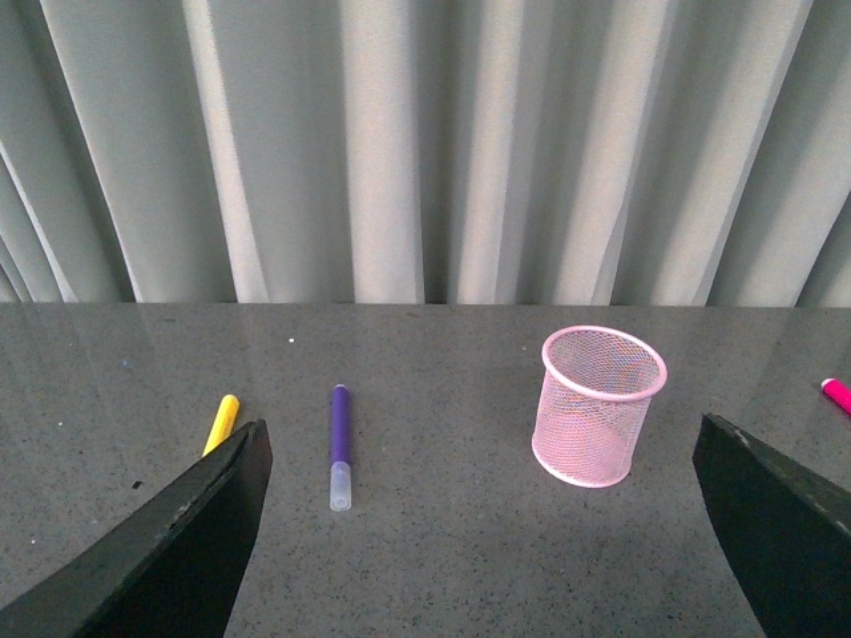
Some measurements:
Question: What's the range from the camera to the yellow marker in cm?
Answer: 45.9

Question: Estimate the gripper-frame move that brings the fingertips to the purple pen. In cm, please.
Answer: left by 7.6 / down by 23.3 / forward by 24.0

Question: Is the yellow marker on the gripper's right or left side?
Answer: left

